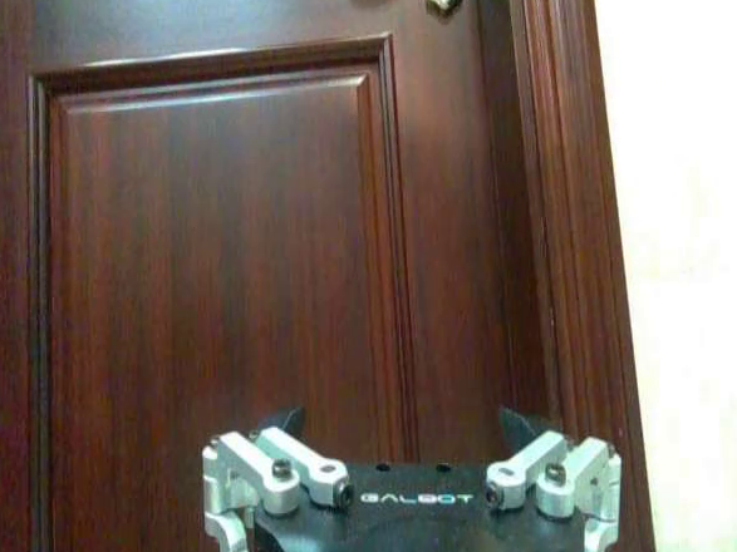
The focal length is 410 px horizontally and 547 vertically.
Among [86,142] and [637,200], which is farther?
[86,142]

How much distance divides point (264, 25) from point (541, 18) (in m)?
0.32

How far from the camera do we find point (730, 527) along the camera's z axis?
34.5 centimetres

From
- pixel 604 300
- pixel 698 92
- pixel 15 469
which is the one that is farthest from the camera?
pixel 15 469

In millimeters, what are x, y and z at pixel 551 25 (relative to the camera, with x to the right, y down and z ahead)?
(175, -180, 382)

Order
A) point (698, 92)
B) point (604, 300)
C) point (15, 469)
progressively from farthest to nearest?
point (15, 469)
point (698, 92)
point (604, 300)

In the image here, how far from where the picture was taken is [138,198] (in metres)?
0.49

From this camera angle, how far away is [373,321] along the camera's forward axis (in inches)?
18.46

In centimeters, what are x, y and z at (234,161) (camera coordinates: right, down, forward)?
(-15.9, -10.2, 48.8)

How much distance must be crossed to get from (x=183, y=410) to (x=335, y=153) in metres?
0.28

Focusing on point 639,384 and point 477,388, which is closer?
point 639,384

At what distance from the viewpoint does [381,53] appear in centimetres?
49.4

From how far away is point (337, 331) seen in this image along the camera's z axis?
0.47 m

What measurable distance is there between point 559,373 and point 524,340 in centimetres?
5.6

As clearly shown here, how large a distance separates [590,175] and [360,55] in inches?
11.07

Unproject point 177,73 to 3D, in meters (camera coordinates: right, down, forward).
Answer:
(-0.228, -0.182, 0.493)

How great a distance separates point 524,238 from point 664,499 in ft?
0.71

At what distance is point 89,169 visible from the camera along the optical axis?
0.49 m

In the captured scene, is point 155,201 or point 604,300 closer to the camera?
point 604,300

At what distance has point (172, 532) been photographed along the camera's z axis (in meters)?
0.46

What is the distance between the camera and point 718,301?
36.4 centimetres

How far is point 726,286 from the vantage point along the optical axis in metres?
0.36

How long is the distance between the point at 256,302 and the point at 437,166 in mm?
243
